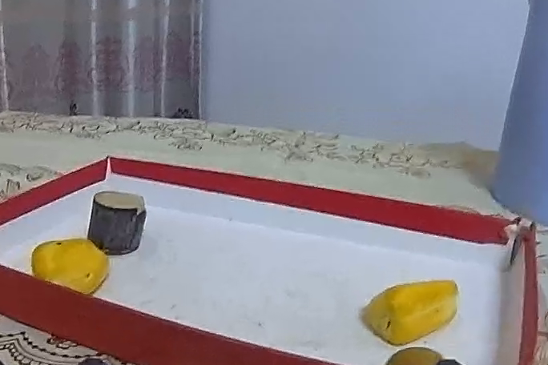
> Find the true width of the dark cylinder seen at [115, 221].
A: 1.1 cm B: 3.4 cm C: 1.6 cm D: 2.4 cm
B
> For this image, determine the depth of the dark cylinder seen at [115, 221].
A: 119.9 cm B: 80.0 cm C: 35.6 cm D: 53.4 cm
C
